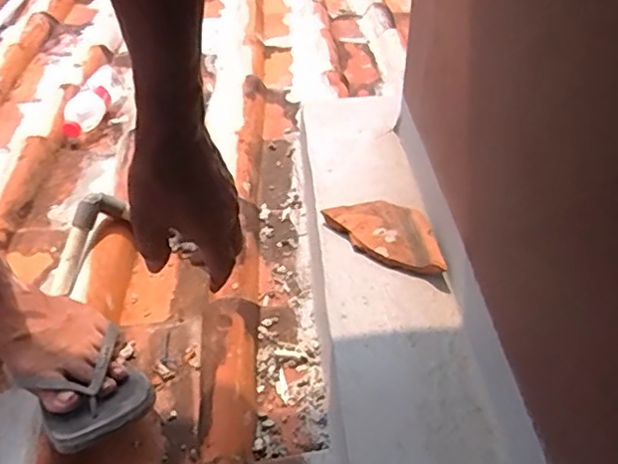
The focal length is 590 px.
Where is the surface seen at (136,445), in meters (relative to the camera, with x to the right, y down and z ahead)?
(-0.188, 0.239, 0.684)

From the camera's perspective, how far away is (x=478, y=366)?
589mm

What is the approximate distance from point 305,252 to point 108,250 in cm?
28.1

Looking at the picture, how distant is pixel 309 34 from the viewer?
4.984ft

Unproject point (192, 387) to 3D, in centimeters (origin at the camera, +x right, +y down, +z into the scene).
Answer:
(-13.8, 19.1, 74.0)

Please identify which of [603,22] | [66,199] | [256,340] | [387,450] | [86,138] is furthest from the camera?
[86,138]

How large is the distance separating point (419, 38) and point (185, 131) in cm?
40.1

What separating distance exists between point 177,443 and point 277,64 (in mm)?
1001

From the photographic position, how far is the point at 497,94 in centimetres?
48.9

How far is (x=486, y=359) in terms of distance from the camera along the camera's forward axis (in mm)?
587

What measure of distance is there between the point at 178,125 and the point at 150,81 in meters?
0.038

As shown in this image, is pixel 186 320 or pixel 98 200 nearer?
pixel 186 320

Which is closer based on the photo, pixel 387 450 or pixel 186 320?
pixel 387 450

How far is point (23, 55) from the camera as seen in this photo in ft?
4.915

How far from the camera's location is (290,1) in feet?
5.875

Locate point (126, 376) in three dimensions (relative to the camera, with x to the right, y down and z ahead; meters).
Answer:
(-0.199, 0.162, 0.687)

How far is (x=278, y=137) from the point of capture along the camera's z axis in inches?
47.50

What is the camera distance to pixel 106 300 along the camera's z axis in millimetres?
842

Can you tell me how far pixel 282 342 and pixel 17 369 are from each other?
11.45 inches

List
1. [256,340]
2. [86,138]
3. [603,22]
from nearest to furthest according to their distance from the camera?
[603,22], [256,340], [86,138]

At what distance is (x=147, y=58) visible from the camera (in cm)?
45.5

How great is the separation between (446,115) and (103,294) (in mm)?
522

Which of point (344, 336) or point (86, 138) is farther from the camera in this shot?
point (86, 138)
